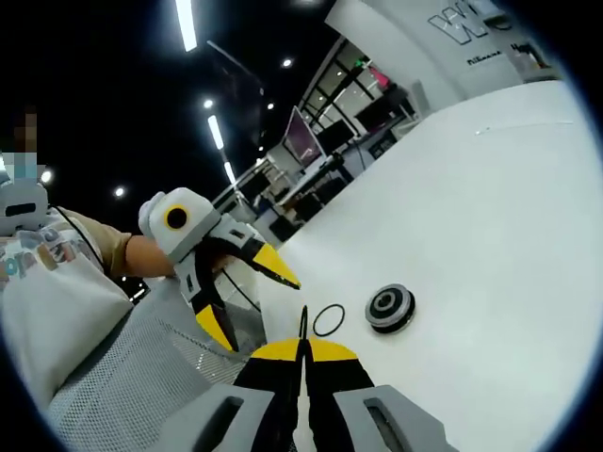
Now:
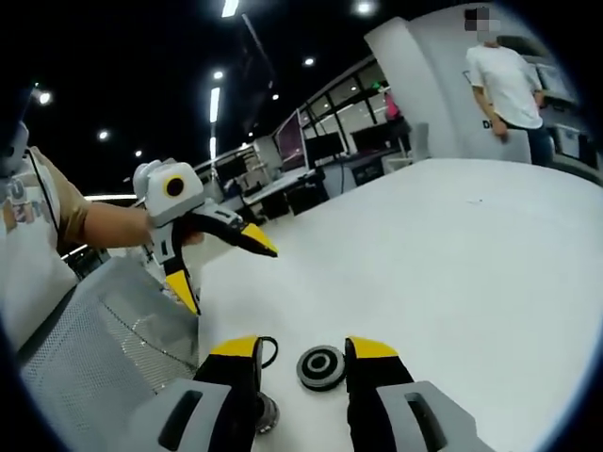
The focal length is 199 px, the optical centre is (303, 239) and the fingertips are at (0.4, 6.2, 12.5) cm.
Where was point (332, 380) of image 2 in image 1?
[401, 314]
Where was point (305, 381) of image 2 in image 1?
[376, 324]
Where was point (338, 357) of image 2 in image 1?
[403, 292]
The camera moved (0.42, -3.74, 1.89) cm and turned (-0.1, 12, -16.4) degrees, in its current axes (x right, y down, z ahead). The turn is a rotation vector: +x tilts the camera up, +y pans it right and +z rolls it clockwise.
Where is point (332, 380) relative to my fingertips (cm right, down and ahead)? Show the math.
In image 1: (401, 314)
Lens distortion: too large to triangulate
Estimated depth ≈ 12.6 cm
Right of the camera ≈ 2.3 cm
Down from the camera ≈ 11.0 cm
From the fingertips = (right, down, depth) − fingertips = (2.3, 11.0, 12.6) − (0.4, 6.2, 12.5) = (1.9, 4.8, 0.1) cm
Between the fingers? no
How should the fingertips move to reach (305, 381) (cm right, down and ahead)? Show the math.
In image 1: (376, 324)
Lens distortion: too large to triangulate
Estimated depth ≈ 13.2 cm
Right of the camera ≈ 0.2 cm
Down from the camera ≈ 11.6 cm
From the fingertips = (right, down, depth) − fingertips = (0.2, 11.6, 13.2) − (0.4, 6.2, 12.5) = (-0.2, 5.4, 0.7) cm
Between the fingers? no
